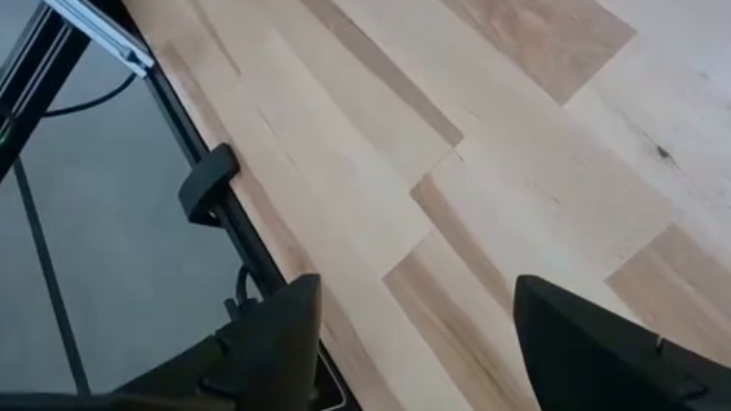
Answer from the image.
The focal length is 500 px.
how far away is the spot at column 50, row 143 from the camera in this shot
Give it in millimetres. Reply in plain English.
In camera coordinates, the spot at column 50, row 143 has a depth of 2453 mm.
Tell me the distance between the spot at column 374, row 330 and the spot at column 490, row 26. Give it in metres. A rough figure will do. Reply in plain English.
distance from the spot at column 374, row 330 to the spot at column 490, row 26 is roughly 0.18 m
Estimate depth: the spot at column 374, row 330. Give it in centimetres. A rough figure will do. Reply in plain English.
From the viewpoint of this photo, the spot at column 374, row 330 is 28 cm away.
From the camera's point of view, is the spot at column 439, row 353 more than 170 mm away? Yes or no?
yes
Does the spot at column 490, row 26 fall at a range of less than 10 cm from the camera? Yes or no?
no
